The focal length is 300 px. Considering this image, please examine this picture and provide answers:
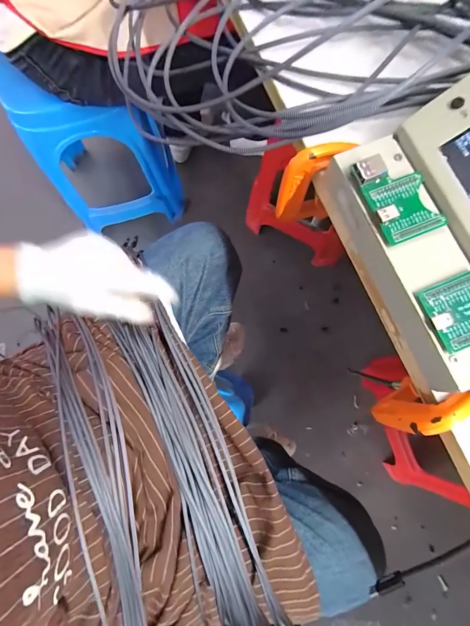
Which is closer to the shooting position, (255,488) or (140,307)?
(140,307)

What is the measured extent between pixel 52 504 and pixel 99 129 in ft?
2.402

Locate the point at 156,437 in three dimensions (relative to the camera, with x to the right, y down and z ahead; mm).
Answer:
(-87, 137, 329)

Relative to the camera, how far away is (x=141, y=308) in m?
0.311

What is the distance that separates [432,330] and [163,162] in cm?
90.0

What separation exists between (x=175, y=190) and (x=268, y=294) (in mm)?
462

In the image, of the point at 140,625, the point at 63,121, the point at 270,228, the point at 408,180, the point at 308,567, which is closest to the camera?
the point at 408,180

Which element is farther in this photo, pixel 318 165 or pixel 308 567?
pixel 308 567

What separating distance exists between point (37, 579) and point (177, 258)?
326 mm

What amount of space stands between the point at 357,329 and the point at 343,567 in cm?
69.5

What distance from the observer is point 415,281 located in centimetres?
18.5

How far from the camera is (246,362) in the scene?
3.286 feet

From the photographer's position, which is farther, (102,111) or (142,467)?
(102,111)

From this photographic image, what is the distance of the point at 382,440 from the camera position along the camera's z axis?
875 millimetres

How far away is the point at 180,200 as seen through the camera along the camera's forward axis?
1.028m

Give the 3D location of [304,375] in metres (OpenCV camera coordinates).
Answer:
(0.223, 0.201, 0.966)

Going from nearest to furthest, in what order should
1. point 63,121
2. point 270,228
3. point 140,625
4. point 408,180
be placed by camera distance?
point 408,180
point 140,625
point 63,121
point 270,228

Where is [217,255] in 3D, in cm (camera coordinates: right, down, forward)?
(-2.5, -8.2, 42.6)

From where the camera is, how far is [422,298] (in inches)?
7.05

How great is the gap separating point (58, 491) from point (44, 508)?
0.085 ft

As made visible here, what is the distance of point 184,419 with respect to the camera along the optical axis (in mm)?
339

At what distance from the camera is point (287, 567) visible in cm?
31.9

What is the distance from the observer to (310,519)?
36.0 cm
